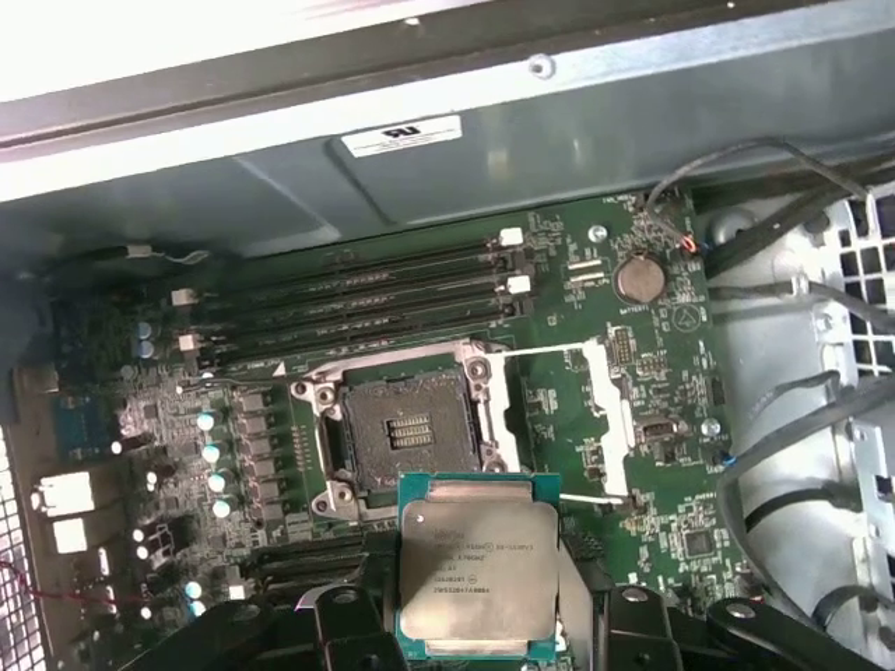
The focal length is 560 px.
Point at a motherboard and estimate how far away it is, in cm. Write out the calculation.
Pixel: (262, 394)
Opposite edges: (123, 474), (724, 396)
Size in the image = √((724 − 123)² + (474 − 396)²) = 606 px
Actual size ≈ 28.2 cm
Distance from the camera = focal length × actual size / size in the image = 560 × 28.2 / 606 = 26.1 cm
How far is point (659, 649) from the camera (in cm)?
8.8
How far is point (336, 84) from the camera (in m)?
0.106
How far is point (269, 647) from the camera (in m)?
0.096
